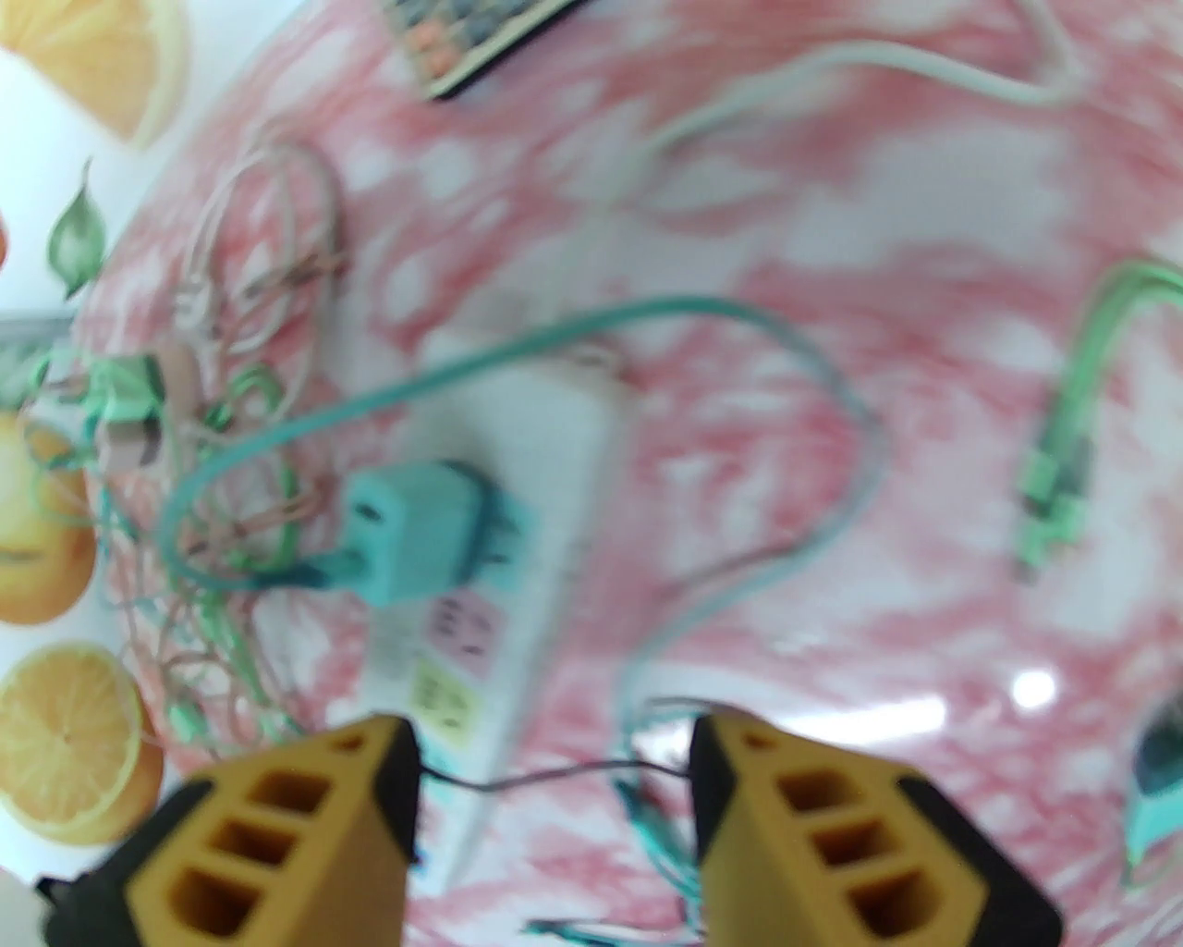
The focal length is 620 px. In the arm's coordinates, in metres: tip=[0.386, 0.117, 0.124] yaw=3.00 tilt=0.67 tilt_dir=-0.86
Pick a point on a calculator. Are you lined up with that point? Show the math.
Calculator: pixel (454, 41)
Where the gripper would land if lowered vertically: (752, 575)
Gap right in the image ≈ -0.106 m
Gap up in the image ≈ 0.215 m
Image right, in the arm's axes = (cos(yaw), sin(yaw)) = (cos(3.00), sin(3.00)) = (-0.990, 0.141)
Image up, in the arm's axes = (-sin(yaw), cos(yaw)) = (-0.141, -0.990)
Move = gap right × image right + gap up × image up = -0.106 × (-0.990, 0.141) + 0.215 × (-0.141, -0.990) = (0.075, -0.228) m
Target = tip + move = (0.386, 0.117) + (0.075, -0.228) = (0.461, -0.111) m
Distance to move = √(0.075² + (-0.228)²) = 0.240 m
Lined up (within 0.02 m)? 0.240 ≥ 0.02, so no
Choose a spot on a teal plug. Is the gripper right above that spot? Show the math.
Teal plug: pixel (417, 521)
Where the gripper would land if lowered vertically: (752, 575)
Gap right in the image ≈ -0.081 m
Gap up in the image ≈ 0.024 m
Image right, in the arm's axes = (cos(yaw), sin(yaw)) = (cos(3.00), sin(3.00)) = (-0.990, 0.141)
Image up, in the arm's axes = (-sin(yaw), cos(yaw)) = (-0.141, -0.990)
Move = gap right × image right + gap up × image up = -0.081 × (-0.990, 0.141) + 0.024 × (-0.141, -0.990) = (0.077, -0.035) m
Target = tip + move = (0.386, 0.117) + (0.077, -0.035) = (0.463, 0.082) m
Distance to move = √(0.077² + (-0.035)²) = 0.085 m
Lined up (within 0.02 m)? 0.085 ≥ 0.02, so no
